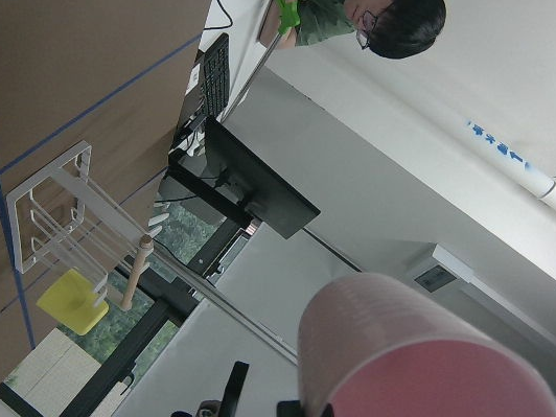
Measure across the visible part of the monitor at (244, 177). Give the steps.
Real size ~ 31.2 cm
Edge pixels: (205, 143), (301, 227)
Size in pixels = sqrt((301 - 205)**2 + (227 - 143)**2) = 128 px
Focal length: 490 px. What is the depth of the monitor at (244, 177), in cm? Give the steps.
Distance = focal length * real size / size in pixels = 490 * 31.2 / 128 = 119.4 cm
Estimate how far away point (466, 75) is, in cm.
264.8
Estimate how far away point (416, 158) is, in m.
2.443
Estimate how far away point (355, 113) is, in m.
2.474
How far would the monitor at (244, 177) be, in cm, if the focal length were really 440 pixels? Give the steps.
Distance = focal length * real size / size in pixels = 440 * 31.2 / 128 = 107.2 cm
